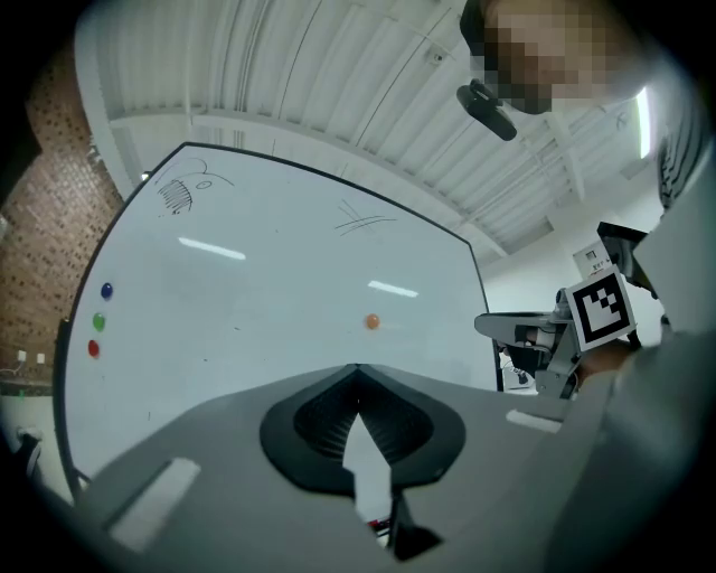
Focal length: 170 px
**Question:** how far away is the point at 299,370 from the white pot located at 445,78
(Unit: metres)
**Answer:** No white pot visible.

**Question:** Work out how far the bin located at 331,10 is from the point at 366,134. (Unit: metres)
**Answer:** Not found.

